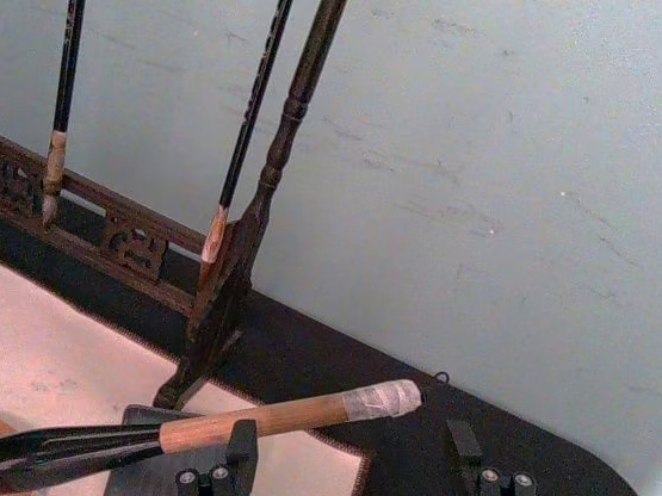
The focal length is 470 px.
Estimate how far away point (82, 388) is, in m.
0.30
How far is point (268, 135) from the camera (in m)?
0.43
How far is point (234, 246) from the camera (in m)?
0.29
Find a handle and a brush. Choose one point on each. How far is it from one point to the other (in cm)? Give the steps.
Handle: at (395, 398), depth: about 20.7 cm
Brush: at (42, 458), depth: about 19.5 cm
Offset across the image: about 15.1 cm
Depth offset = 20.7 - 19.5 = 1.2 cm
Distance = sqrt(offset across the image^2 + depth offset^2) = sqrt(15.1^2 + 1.2^2) = 15.1 cm
